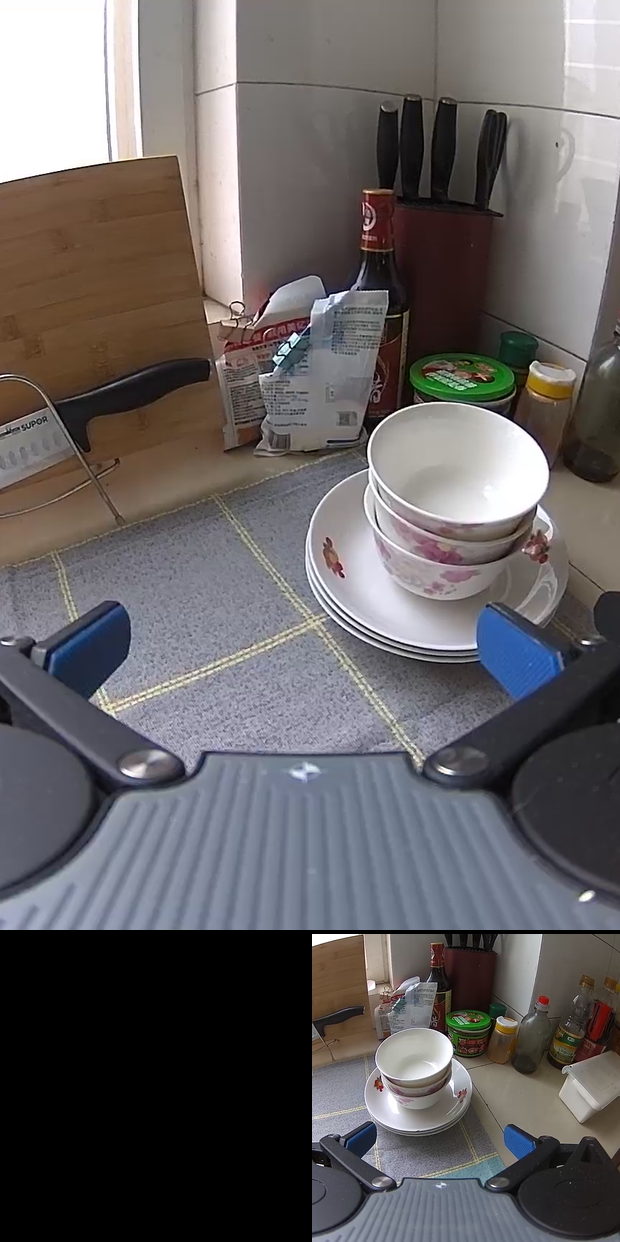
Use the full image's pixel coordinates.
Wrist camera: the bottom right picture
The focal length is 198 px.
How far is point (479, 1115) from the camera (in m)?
0.320
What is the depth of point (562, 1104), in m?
0.336
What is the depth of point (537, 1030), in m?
0.343
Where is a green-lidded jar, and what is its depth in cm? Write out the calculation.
Pixel: (469, 1033)
Edge pixels: (448, 1034), (488, 1034)
Size in the image = 488 - 448 = 40 px
Actual size ~ 9.0 cm
Depth = focal length * actual size / size in the image = 198 * 9.0 / 40 = 44.5 cm
